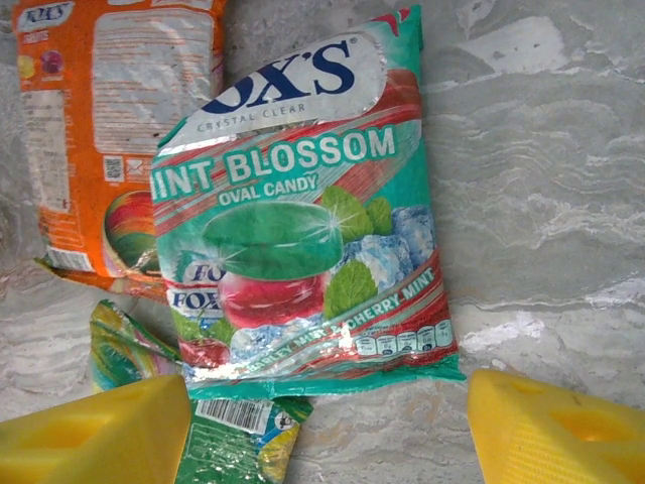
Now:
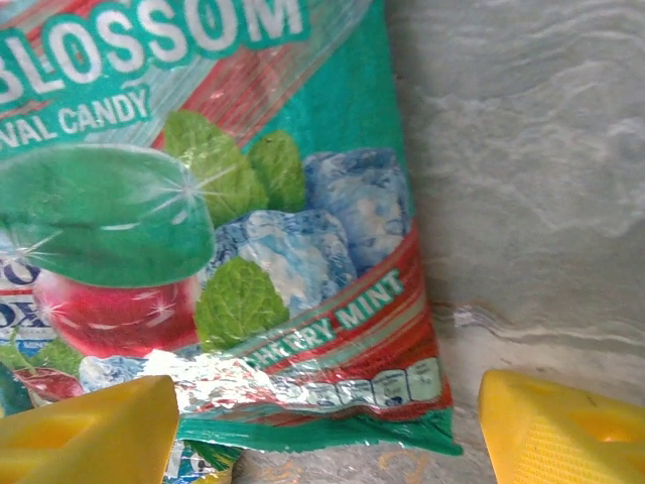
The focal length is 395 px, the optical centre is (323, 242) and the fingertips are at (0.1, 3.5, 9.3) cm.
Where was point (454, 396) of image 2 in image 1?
[458, 346]
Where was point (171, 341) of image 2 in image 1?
[306, 311]
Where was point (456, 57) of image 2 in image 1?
[454, 161]
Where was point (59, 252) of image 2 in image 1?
[242, 261]
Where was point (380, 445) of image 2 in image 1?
[414, 380]
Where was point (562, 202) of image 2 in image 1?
[509, 232]
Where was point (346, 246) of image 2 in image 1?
[408, 253]
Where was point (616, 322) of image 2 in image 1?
[540, 294]
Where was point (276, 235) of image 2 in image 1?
[375, 247]
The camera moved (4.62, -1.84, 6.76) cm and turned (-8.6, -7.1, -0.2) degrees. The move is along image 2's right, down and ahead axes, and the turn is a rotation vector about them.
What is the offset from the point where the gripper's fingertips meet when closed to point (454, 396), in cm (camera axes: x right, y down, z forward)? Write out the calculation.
In image 1: (458, 346)
Lens distortion: small
Corrected for the turn = (458, 346) rotated by (8.6, 7.1, 0.2) degrees = (510, 289)
Shift in y = 289 - 396 = -107 px
Pixels from centre = 289 - 242 = 47 px
Depth = (focal length × move down - pixels from centre × move ahead) / shift = (395 × (-1.84) - 47 × 6.76) / (-107) = (-726.8 - 317.72) / (-107) = -1044.52 / (-107) = 9.8 cm
Right of the camera = (x - centre x) × depth / focal length = (454 - 323) × 9.8 / 395 = 3.3 cm
Down from the camera = (y - centre y) × depth / focal length = (396 - 242) × 9.8 / 395 = 3.8 cm
From the fingertips = (right, down, depth) - fingertips = (3.3, 3.8, 9.8) - (0.1, 3.5, 9.3) = (3.2, 0.3, 0.5) cm
Between the fingers? maybe
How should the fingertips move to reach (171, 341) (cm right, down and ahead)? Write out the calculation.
In image 1: (306, 311)
Lens distortion: small
Corrected for the turn = (306, 311) rotated by (8.6, 7.1, 0.2) degrees = (355, 251)
Shift in x = 355 - 171 = 184 px
Pixels from centre = 355 - 323 = 32 px
Depth = (focal length × move right - pixels from centre × move ahead) / shift = (395 × 4.62 - 32 × 6.76) / 184 = (1824.9 - 216.32) / 184 = 1608.58 / 184 = 8.7 cm
Right of the camera = (x - centre x) × depth / focal length = (171 - 323) × 8.7 / 395 = -3.3 cm
Down from the camera = (y - centre y) × depth / focal length = (341 - 242) × 8.7 / 395 = 2.2 cm
From the fingertips = (right, down, depth) - fingertips = (-3.3, 2.2, 8.7) - (0.1, 3.5, 9.3) = (-3.4, -1.3, -0.6) cm
Between the fingers? maybe
